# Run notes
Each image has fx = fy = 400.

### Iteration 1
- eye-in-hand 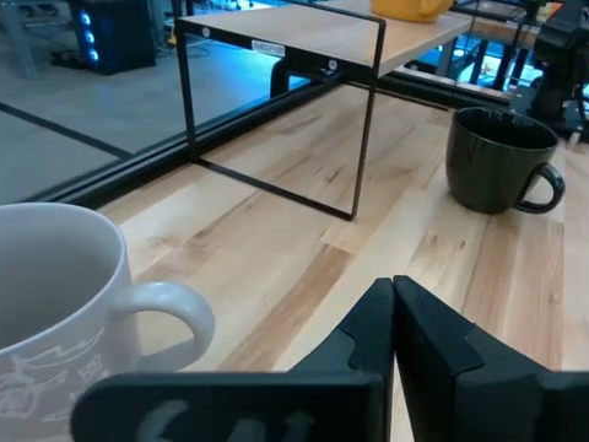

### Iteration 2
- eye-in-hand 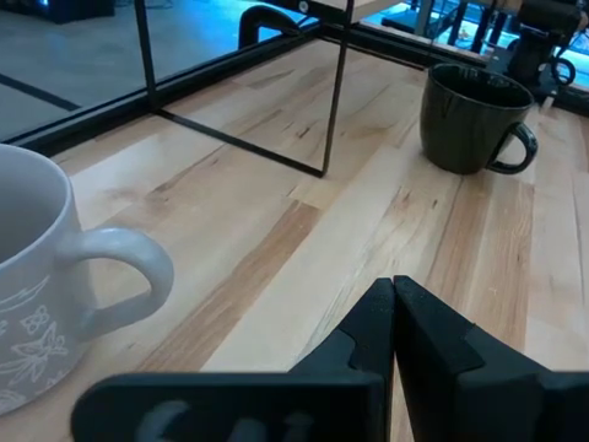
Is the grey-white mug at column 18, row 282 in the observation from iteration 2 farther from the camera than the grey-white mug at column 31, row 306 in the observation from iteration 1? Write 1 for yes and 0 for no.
0
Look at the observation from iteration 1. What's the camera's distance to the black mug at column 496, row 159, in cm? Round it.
38
